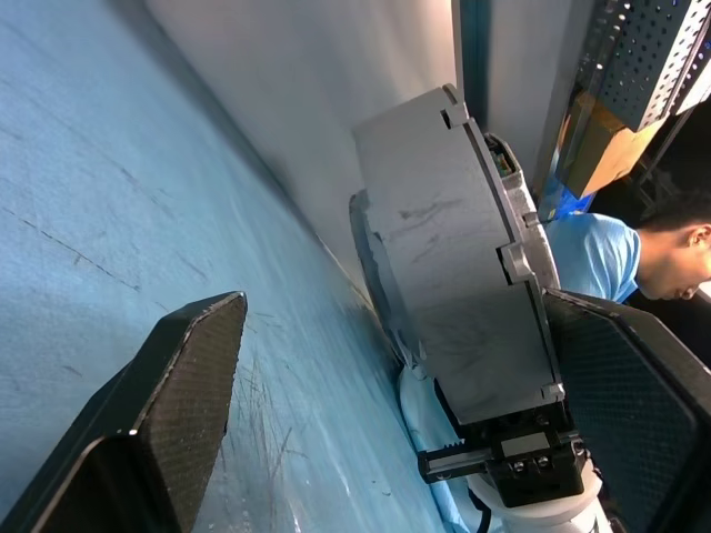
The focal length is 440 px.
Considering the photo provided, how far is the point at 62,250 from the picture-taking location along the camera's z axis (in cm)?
16.7

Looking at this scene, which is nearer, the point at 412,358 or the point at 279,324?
the point at 412,358

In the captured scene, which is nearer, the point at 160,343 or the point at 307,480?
the point at 160,343

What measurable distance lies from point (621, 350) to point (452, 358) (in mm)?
40

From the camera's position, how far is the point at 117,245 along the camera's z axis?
205 mm

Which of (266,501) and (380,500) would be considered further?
(380,500)

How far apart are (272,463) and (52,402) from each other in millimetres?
133

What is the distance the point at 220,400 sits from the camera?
0.294 ft

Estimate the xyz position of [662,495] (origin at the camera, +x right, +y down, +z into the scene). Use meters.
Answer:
(0.046, 0.034, 0.064)

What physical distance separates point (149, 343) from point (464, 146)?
81 mm

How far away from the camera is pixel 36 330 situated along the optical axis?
0.444ft

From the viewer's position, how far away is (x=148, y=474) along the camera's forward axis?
0.201 feet

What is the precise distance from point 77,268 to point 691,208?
1204 millimetres

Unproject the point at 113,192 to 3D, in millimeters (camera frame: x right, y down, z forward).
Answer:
(-128, -41, 227)

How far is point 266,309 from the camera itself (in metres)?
0.372

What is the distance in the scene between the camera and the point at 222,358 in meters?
0.092

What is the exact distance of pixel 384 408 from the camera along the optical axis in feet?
2.228

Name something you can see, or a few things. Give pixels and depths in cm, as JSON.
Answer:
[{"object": "person", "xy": [623, 261], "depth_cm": 92.5}]
